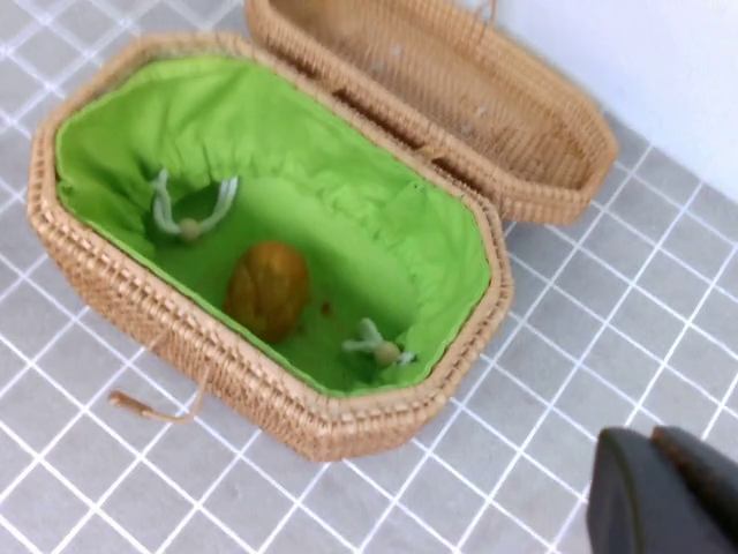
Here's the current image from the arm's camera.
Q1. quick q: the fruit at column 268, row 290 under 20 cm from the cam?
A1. No.

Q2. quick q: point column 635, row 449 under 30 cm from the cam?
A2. Yes.

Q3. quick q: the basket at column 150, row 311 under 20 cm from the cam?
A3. No.

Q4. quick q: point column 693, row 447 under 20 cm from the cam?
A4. Yes.

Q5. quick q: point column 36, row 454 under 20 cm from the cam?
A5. No.

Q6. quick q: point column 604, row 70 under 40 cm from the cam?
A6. No.

